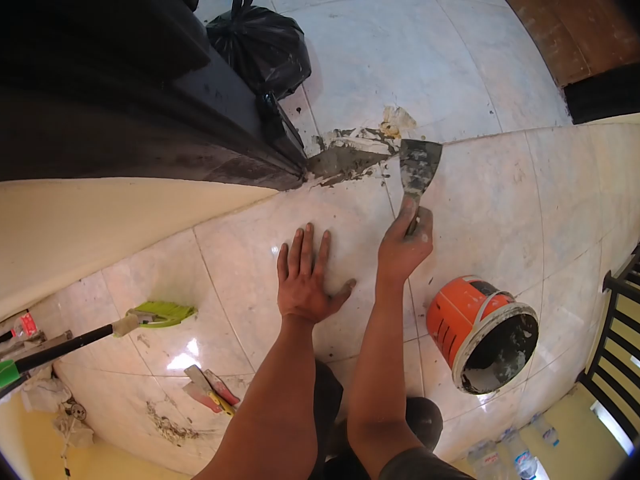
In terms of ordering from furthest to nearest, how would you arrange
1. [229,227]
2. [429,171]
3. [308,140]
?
[229,227], [308,140], [429,171]

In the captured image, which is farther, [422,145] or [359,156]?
[359,156]

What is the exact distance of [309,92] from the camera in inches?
15.88

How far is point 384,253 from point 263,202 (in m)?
0.243

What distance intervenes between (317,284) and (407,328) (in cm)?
23.0

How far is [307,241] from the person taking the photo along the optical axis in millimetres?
452

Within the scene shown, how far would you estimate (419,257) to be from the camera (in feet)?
1.167

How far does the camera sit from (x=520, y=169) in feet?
1.347

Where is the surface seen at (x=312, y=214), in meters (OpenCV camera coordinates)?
(-0.013, -0.048, 0.459)

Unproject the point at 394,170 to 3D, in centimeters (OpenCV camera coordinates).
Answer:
(14.2, -13.1, 44.0)

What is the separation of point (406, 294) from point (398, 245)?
174 millimetres

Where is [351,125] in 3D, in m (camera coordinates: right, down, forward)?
(0.057, -0.209, 0.413)

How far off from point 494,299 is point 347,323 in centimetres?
29.7

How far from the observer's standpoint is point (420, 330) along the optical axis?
492 millimetres

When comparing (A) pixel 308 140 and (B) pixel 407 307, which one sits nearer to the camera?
(A) pixel 308 140

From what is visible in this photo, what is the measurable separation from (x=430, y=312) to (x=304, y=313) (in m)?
0.265

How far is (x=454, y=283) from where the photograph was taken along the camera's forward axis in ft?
1.487

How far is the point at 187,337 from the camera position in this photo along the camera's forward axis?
0.525 m

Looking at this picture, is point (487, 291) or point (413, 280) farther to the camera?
point (413, 280)

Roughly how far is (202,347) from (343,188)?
50.8 centimetres

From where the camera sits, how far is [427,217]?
0.367 metres

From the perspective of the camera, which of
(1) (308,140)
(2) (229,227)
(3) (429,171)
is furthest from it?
(2) (229,227)

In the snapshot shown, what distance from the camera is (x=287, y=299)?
460 millimetres
